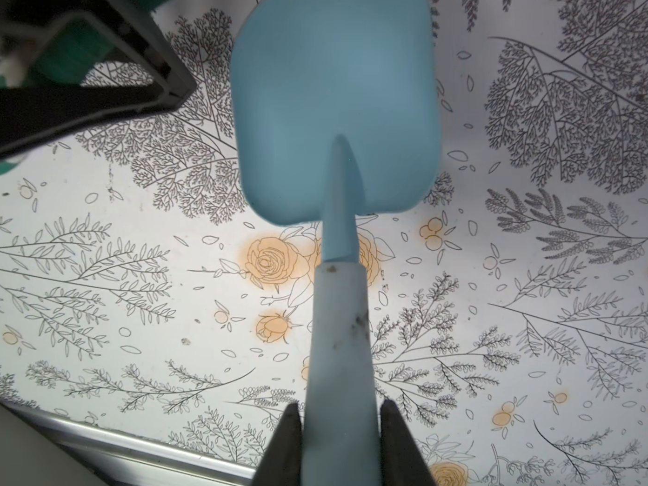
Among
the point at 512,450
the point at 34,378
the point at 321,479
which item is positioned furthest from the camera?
the point at 512,450

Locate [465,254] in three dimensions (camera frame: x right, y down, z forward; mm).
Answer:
(82, 6, 177)

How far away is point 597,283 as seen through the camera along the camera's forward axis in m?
0.18

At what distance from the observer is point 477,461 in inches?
8.89

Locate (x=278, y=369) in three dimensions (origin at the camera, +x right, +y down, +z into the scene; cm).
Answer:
(-2.8, 7.3, 19.7)

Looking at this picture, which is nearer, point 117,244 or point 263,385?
point 117,244

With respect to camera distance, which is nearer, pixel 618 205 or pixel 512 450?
pixel 618 205

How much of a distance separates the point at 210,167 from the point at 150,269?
6.4 centimetres

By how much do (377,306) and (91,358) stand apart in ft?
0.56

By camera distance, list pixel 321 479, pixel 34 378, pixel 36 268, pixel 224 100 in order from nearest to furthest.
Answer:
pixel 321 479 → pixel 224 100 → pixel 36 268 → pixel 34 378

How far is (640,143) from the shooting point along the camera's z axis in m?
0.16

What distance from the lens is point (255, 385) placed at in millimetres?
200

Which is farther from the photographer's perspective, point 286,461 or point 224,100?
point 224,100

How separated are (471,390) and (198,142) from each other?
0.22 m

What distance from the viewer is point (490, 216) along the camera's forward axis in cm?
17.1

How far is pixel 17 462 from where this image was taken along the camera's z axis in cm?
19.1

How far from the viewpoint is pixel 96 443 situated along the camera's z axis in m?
0.21

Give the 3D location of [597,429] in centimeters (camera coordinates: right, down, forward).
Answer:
(20.1, 12.8, 22.1)

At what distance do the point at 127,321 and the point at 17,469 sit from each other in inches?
4.04

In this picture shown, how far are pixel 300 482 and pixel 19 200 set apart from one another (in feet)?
0.61

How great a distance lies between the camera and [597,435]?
22.2cm

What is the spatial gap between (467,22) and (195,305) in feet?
0.64

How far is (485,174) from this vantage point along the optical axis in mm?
164
